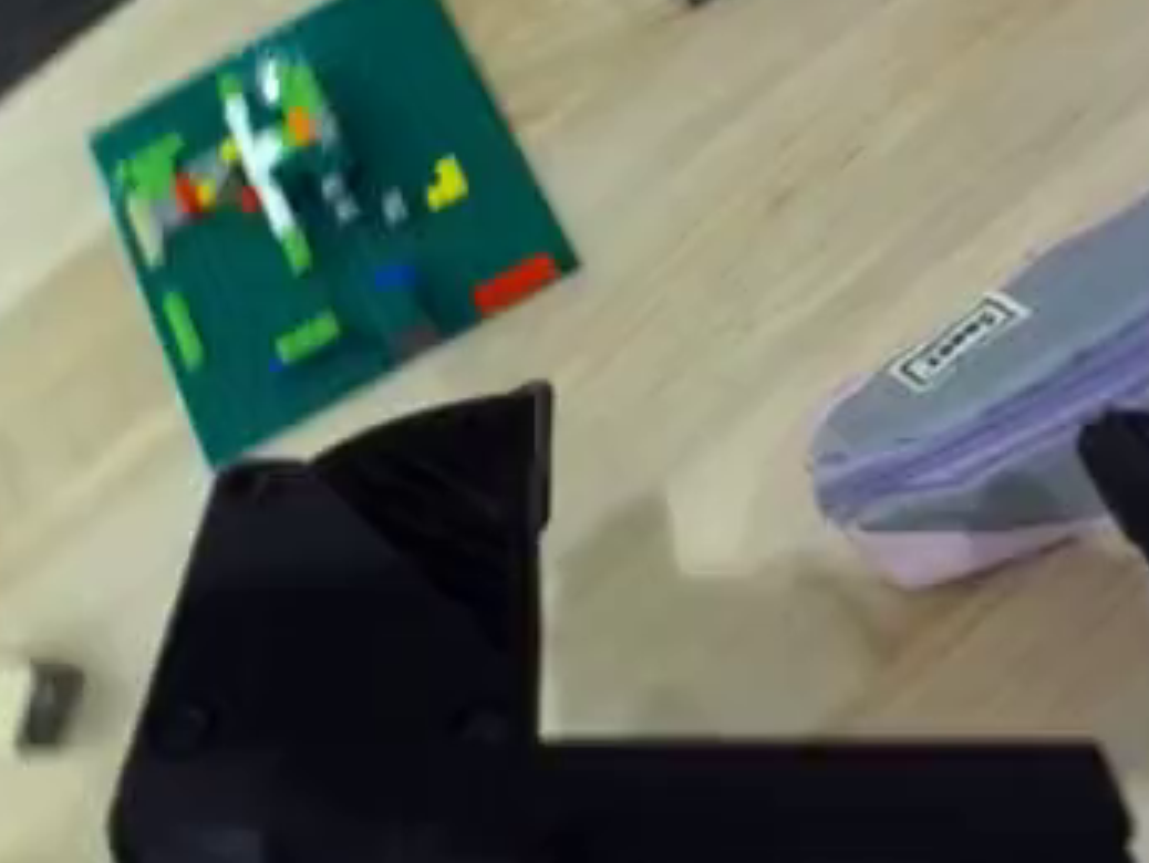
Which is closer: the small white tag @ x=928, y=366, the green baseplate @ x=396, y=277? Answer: small white tag
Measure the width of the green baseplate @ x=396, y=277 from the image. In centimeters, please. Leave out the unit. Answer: 16
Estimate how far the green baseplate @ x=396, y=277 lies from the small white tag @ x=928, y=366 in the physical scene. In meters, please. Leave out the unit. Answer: 0.20
